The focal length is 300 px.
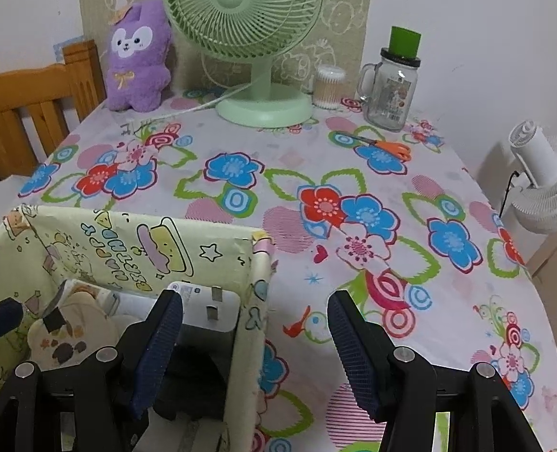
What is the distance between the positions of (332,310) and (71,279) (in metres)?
0.221

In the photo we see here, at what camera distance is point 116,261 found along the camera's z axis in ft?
0.599

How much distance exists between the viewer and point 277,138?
425 millimetres

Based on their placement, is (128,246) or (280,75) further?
(280,75)

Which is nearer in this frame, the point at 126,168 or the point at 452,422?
the point at 452,422

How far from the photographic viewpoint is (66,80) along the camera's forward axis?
460mm

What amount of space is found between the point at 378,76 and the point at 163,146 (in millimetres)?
366

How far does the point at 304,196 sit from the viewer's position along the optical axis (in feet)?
1.105

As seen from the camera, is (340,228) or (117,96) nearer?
(340,228)

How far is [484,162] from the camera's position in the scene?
2.258ft

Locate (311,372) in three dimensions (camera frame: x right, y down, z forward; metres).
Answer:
(0.026, 0.108, 0.199)

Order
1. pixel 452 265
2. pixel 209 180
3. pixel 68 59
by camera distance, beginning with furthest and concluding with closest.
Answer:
pixel 68 59, pixel 209 180, pixel 452 265

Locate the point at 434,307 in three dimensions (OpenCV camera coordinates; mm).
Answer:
(149, 76, 244)

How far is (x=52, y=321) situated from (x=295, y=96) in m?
0.489

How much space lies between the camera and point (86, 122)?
0.442 metres

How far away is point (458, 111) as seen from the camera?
0.586 m

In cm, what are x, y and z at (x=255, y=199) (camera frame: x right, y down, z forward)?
(-2.5, -2.9, 32.3)

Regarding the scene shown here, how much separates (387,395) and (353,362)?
0.88 inches

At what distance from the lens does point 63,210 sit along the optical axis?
0.159m

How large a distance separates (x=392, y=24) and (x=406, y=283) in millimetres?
508

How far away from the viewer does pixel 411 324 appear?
23.1 centimetres

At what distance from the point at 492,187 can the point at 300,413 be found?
0.911 m

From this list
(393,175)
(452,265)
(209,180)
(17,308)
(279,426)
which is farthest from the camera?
(393,175)
